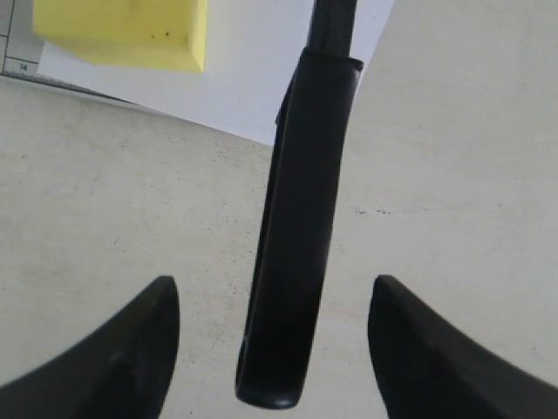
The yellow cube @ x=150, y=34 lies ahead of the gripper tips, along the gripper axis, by 0.082 m.
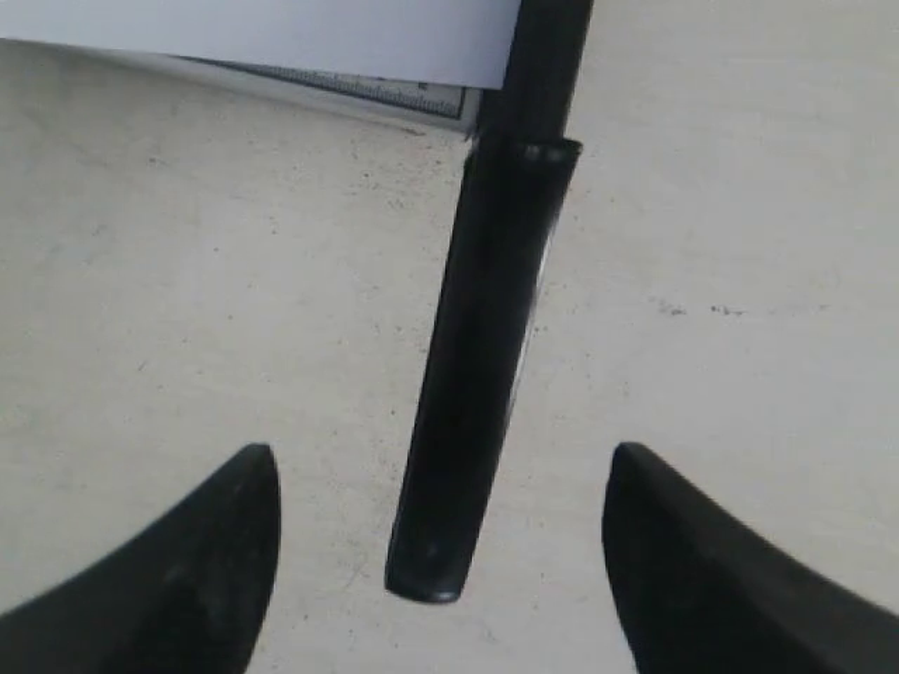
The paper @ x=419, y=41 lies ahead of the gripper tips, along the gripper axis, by 0.070 m.
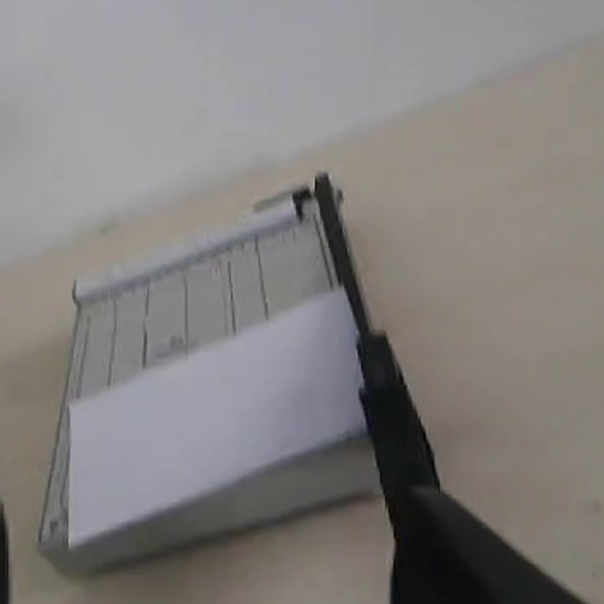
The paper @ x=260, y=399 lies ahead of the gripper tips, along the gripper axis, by 0.278 m.
